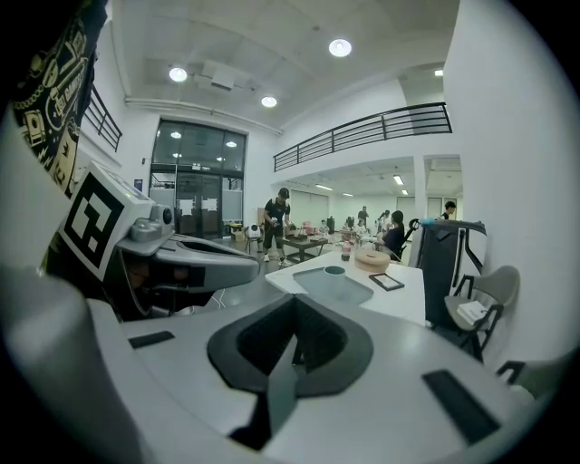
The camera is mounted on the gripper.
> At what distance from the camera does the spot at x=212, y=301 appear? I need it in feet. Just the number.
4.6
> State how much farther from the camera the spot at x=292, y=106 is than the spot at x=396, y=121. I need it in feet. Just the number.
5.8
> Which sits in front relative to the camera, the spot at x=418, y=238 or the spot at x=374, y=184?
spot at x=418, y=238
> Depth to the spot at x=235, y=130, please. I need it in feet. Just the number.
15.4
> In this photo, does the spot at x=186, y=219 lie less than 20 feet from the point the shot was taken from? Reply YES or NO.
YES.
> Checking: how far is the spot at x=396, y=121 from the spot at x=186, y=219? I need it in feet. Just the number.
22.2
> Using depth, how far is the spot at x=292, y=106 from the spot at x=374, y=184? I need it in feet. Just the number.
13.9
